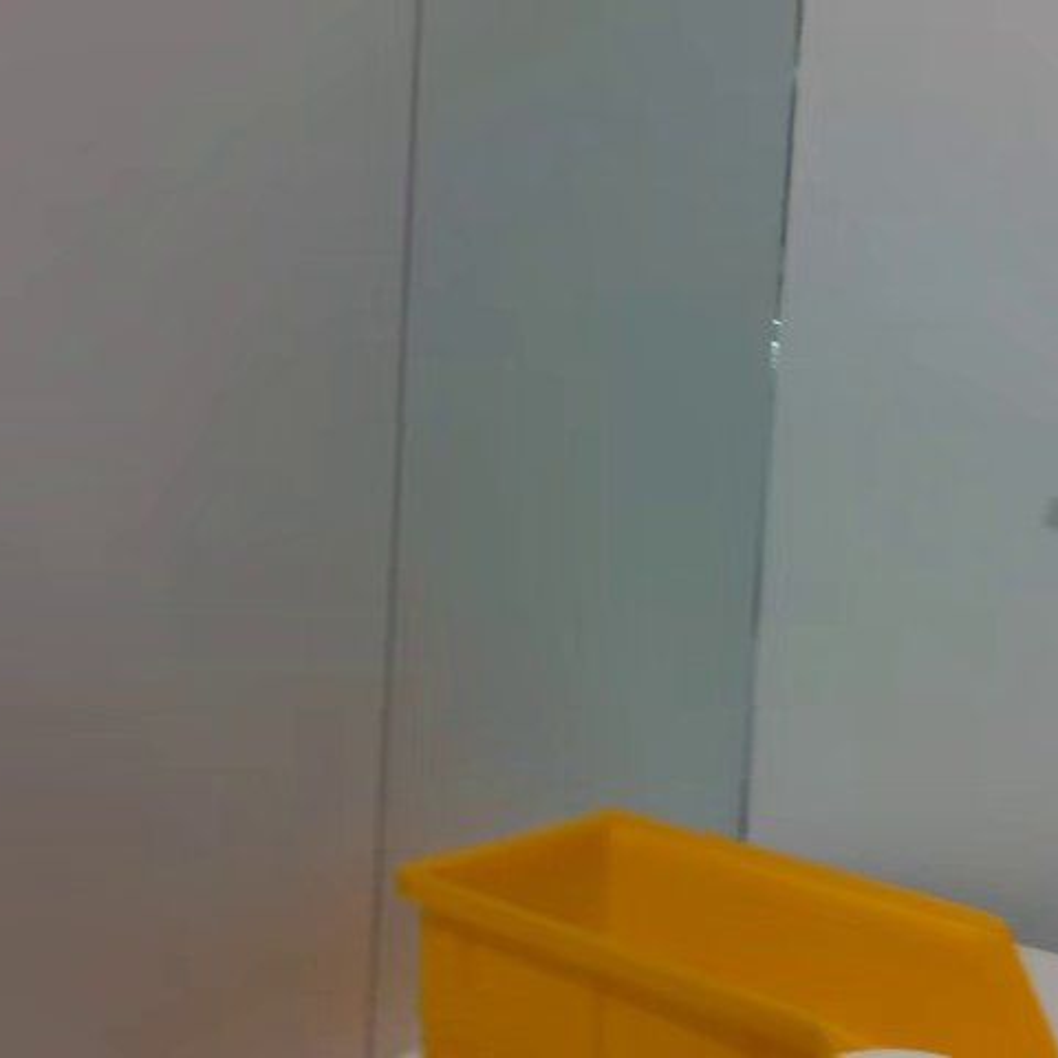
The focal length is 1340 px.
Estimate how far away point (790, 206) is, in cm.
92.4
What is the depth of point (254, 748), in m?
0.533
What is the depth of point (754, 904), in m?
0.564
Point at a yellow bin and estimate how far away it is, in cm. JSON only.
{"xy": [768, 968], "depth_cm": 55.9}
